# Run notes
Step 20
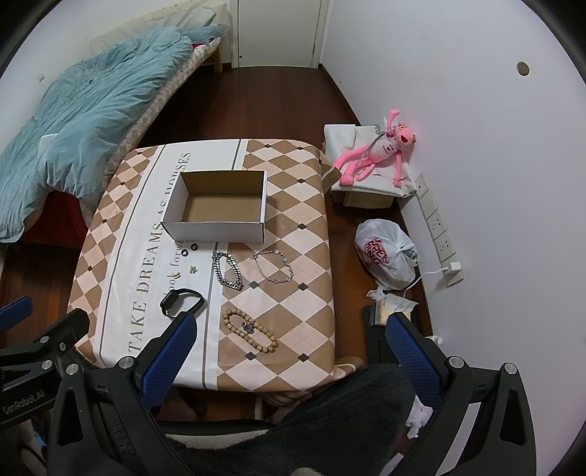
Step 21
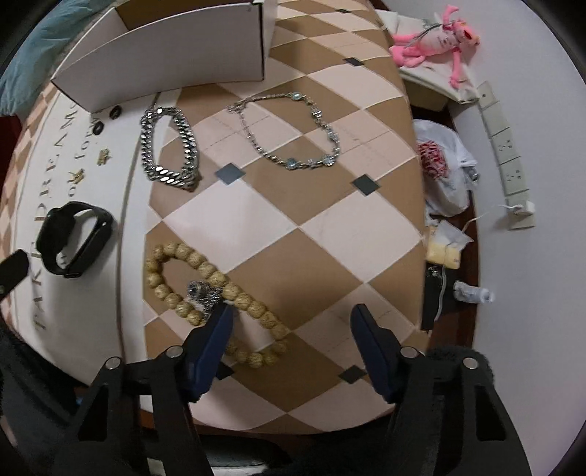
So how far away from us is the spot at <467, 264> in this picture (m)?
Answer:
About 0.561 m.
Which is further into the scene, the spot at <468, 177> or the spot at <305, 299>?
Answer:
The spot at <468, 177>.
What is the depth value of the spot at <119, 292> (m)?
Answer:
About 0.119 m.
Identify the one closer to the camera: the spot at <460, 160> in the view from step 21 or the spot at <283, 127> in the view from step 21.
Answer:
The spot at <283, 127> in the view from step 21.
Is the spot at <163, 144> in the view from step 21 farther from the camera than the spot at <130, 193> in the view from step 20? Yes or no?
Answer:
No.
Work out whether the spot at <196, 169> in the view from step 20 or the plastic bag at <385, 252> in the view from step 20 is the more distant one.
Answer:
The plastic bag at <385, 252> in the view from step 20.
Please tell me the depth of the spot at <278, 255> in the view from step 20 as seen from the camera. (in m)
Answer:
About 0.408 m.
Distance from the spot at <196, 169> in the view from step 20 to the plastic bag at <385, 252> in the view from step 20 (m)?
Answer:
About 0.635 m.
